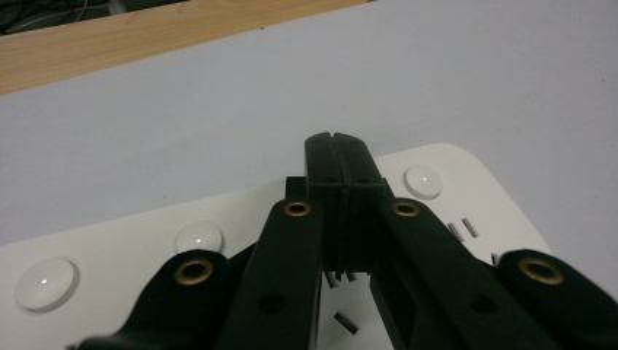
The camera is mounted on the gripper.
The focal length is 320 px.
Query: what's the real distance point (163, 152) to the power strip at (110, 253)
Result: 0.076 meters
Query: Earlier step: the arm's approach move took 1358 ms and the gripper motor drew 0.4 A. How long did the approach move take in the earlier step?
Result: 1358 ms
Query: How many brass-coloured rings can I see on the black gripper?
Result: There are four brass-coloured rings visible on the gripper.
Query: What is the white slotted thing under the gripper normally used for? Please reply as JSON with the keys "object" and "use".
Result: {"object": "power strip", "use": "supplying mains electricity to several plugged-in devices"}
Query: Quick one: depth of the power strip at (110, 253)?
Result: 0.096 meters
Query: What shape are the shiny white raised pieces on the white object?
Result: They are round, like shallow domes.
